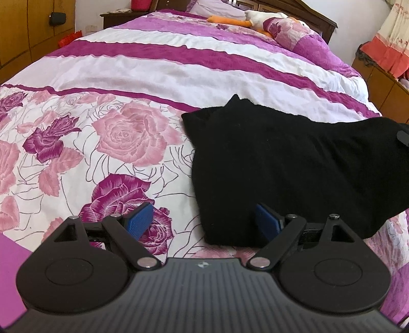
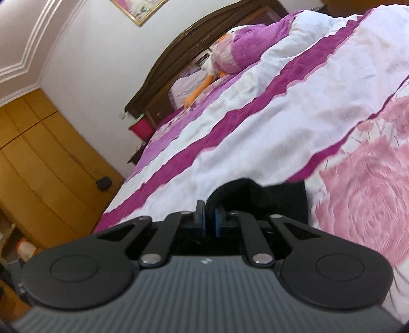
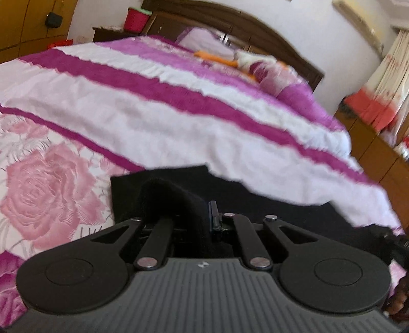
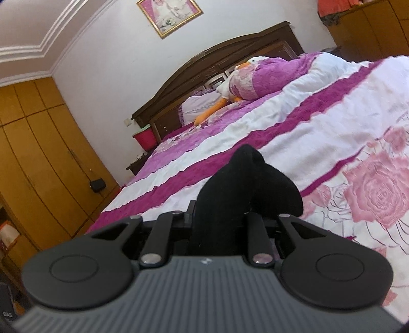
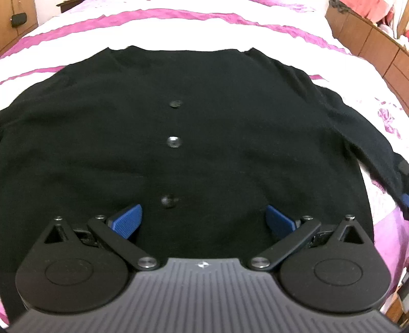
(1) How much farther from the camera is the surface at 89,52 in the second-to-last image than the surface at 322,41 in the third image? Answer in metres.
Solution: 0.398
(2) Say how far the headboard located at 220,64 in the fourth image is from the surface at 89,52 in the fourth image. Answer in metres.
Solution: 1.799
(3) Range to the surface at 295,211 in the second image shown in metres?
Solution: 0.142
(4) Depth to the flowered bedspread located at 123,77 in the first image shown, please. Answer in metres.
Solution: 0.315
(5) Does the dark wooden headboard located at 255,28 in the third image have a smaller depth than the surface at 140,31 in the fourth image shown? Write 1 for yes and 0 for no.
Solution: 1
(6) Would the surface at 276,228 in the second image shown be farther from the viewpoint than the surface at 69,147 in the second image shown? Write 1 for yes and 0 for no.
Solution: 0
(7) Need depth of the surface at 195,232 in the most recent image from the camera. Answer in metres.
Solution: 0.130
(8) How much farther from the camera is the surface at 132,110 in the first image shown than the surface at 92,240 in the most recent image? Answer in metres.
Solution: 0.180
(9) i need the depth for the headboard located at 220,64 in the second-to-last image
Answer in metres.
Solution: 1.847
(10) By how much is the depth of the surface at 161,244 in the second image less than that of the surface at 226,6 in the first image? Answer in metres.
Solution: 1.255
